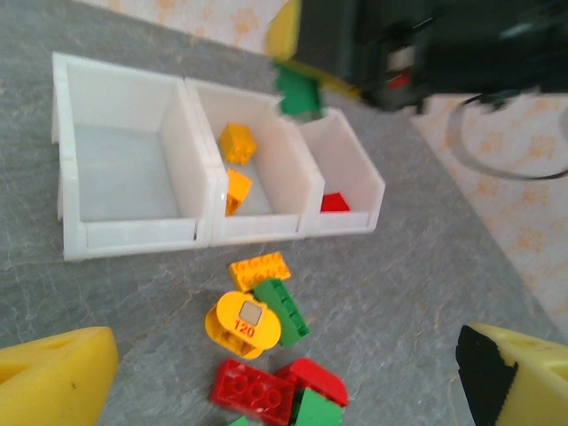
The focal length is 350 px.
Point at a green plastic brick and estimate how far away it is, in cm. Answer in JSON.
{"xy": [298, 89], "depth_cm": 22.8}
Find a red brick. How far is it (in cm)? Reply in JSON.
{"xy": [334, 202], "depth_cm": 47.3}
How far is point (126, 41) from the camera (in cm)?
49.6
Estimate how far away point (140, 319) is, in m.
0.292
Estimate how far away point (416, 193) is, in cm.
66.3
